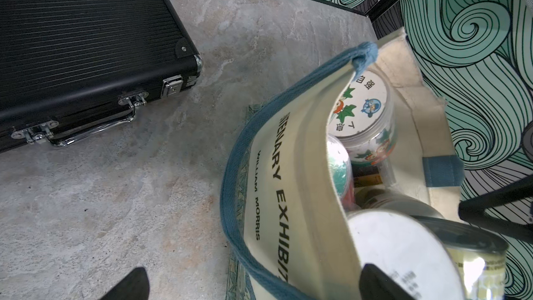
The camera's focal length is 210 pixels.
Seen from my wrist camera, is the tin can at (x=361, y=122) above or below my line, and how far in cm?
=> up 2 centimetres
Is the tin can at (x=361, y=122) located at the right of the gripper, in this picture?
=> yes
what is distance of the tin can at (x=361, y=122) to the camera
(Unit: cm)
=> 21 centimetres
